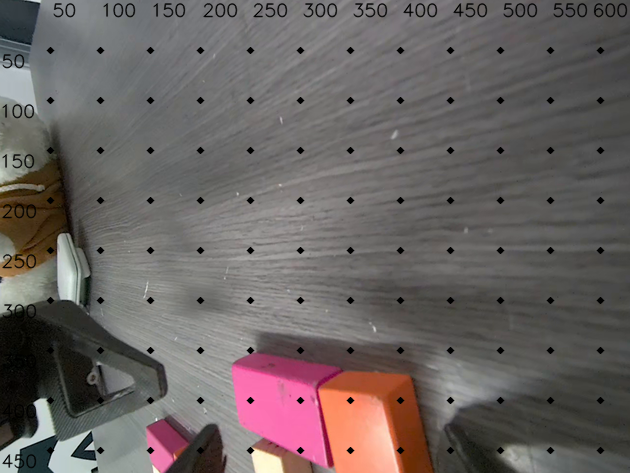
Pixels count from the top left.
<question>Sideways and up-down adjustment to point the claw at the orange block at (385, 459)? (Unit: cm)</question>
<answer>1.3 cm to the right and 0.3 cm down, then it's aligned.</answer>
